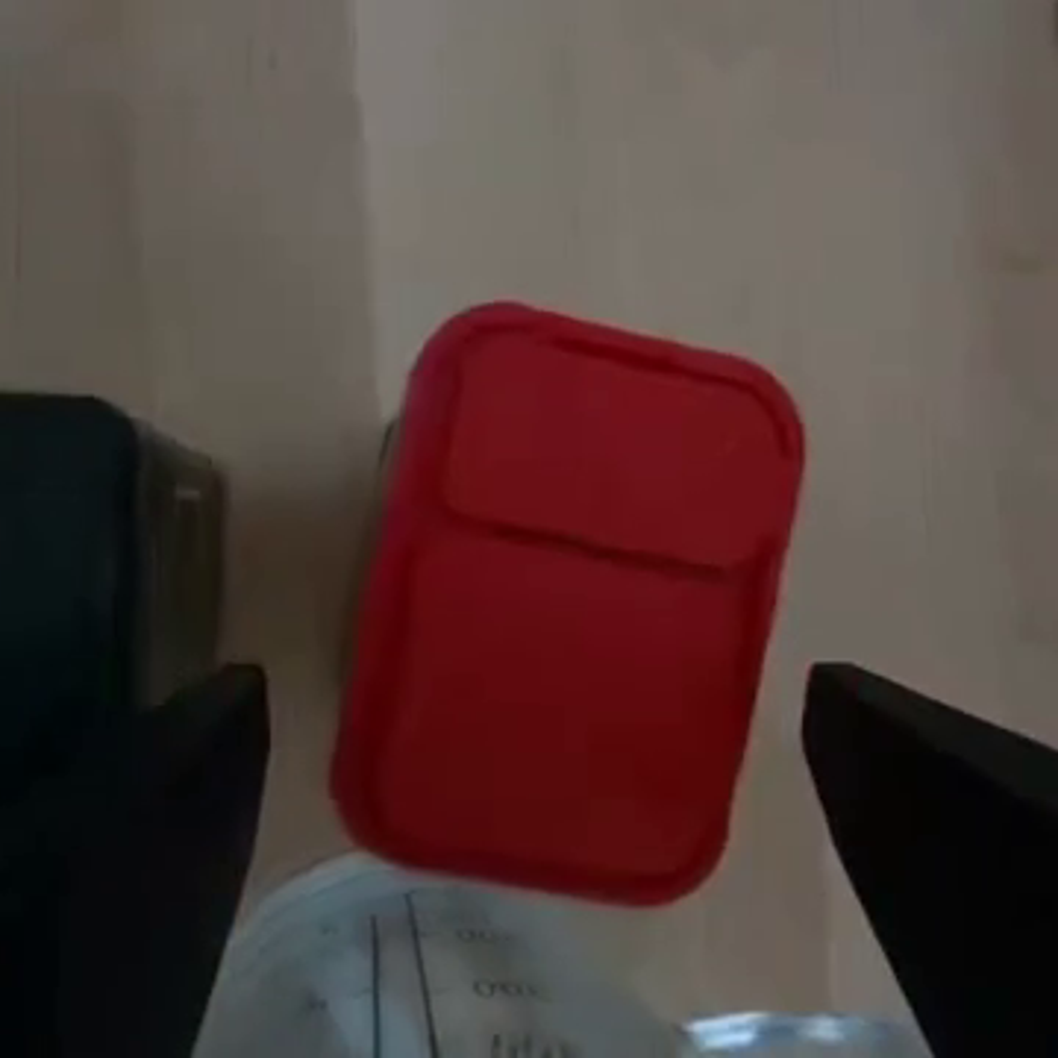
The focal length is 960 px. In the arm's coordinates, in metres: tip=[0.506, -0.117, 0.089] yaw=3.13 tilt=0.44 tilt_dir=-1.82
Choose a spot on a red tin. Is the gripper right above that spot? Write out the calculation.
Red tin: pixel (568, 601)
Where the gripper would land: (540, 704)
Error right in the image ≈ 0.003 m
Error up in the image ≈ 0.012 m
Image right, in the arm's axes = (cos(yaw), sin(yaw)) = (cos(3.13), sin(3.13)) = (-1.000, 0.012)
Image up, in the arm's axes = (-sin(yaw), cos(yaw)) = (-0.012, -1.000)
Move = error right · image right + error up · image up = 0.003 · (-1.000, 0.012) + 0.012 · (-0.012, -1.000) = (-0.003, -0.012) m
Target = tip + move = (0.506, -0.117) + (-0.003, -0.012) = (0.503, -0.129) m
Distance to move = √((-0.003)² + (-0.012)²) = 0.012 m
Lined up (within 0.02 m)? 0.012 < 0.02, so yes
